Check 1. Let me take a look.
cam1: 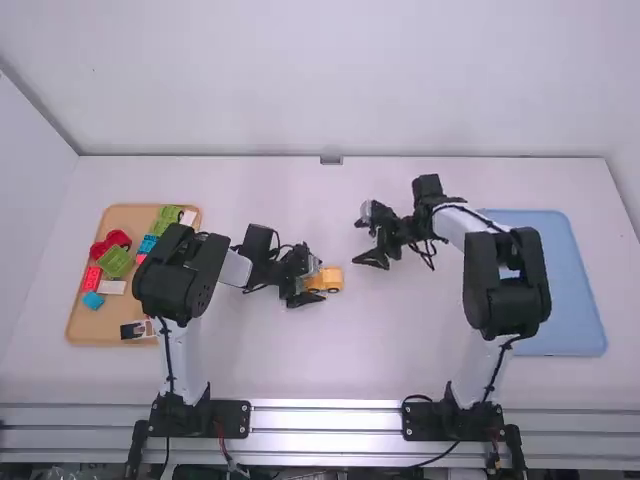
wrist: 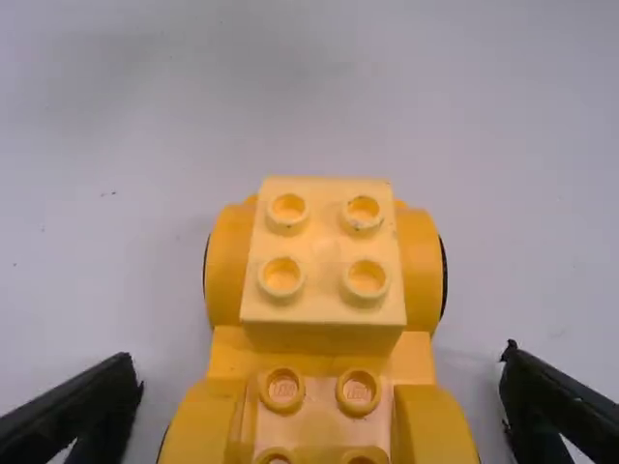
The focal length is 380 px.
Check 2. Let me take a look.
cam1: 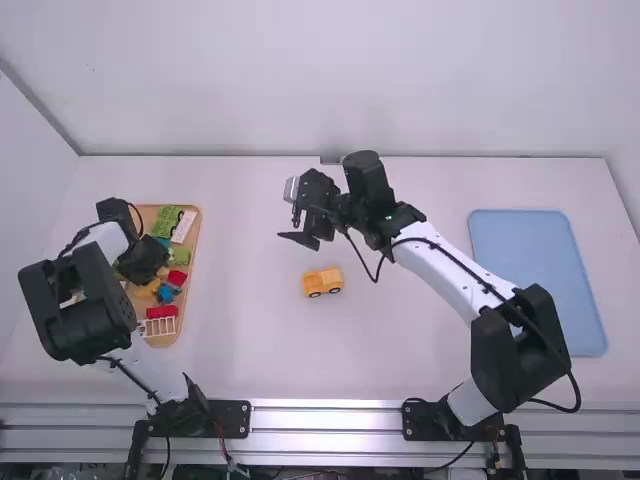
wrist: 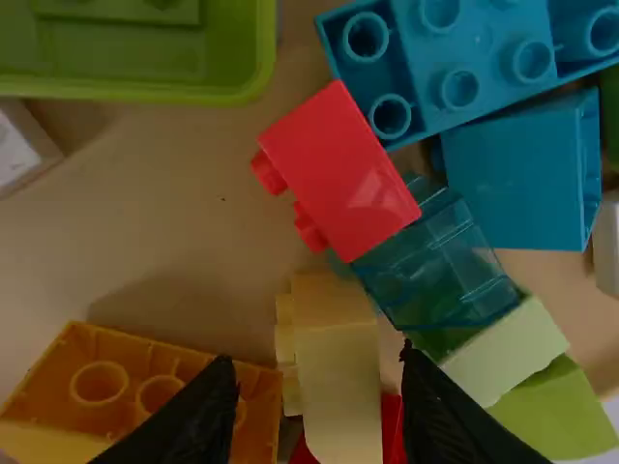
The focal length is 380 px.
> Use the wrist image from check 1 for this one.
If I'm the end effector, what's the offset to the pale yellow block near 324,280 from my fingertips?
right: 1 mm; up: 30 mm; back: 4 mm
